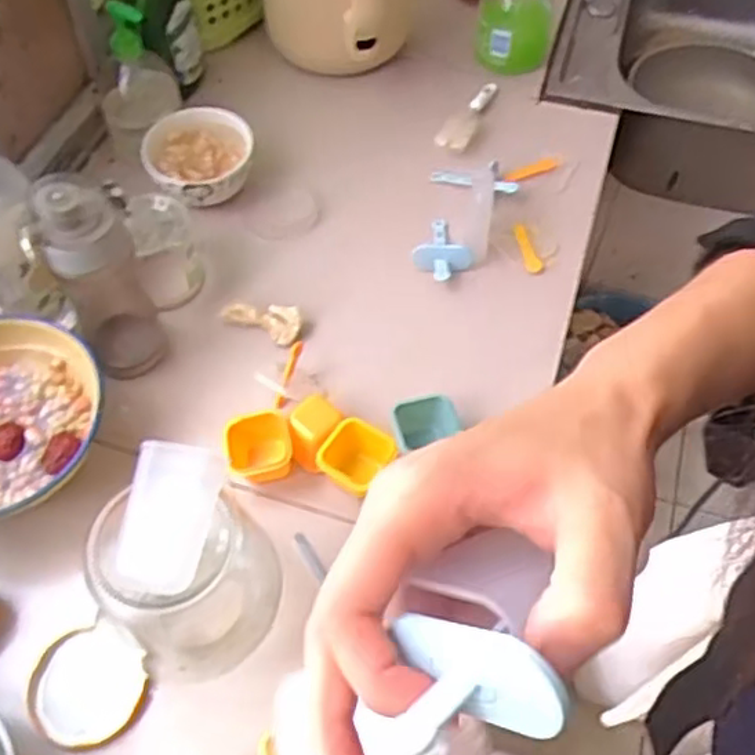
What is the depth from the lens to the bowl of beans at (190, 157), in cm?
83.6
